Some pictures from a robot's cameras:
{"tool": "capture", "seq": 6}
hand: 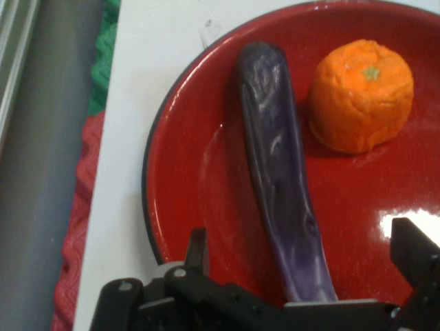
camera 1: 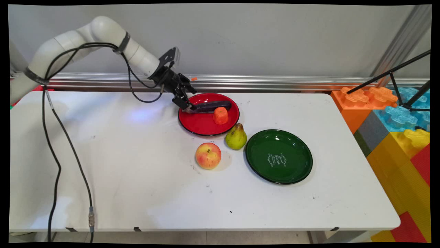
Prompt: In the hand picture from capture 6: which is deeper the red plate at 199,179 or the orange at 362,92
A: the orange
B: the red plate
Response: B

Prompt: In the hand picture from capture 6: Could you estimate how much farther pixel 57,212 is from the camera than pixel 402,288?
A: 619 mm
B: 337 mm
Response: B

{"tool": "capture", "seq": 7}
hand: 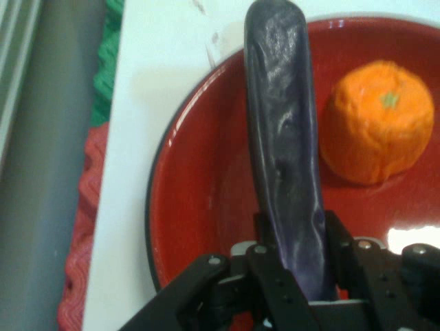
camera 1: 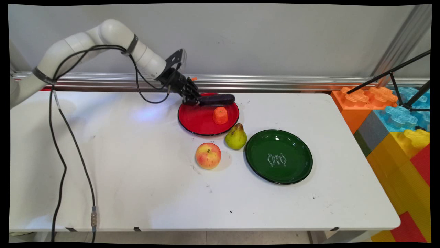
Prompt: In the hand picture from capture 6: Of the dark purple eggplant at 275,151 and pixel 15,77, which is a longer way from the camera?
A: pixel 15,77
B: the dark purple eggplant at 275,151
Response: A

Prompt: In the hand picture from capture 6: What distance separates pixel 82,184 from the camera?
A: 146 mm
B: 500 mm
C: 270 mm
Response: B

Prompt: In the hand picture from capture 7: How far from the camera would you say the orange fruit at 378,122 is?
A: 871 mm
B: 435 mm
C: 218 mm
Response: C

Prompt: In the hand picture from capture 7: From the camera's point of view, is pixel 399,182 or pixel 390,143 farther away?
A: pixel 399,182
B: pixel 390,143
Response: A

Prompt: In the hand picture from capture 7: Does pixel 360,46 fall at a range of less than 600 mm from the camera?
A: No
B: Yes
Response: B

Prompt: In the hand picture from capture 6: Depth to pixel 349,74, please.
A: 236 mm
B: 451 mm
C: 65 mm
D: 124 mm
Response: A

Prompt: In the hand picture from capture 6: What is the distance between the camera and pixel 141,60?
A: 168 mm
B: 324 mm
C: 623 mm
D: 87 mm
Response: B

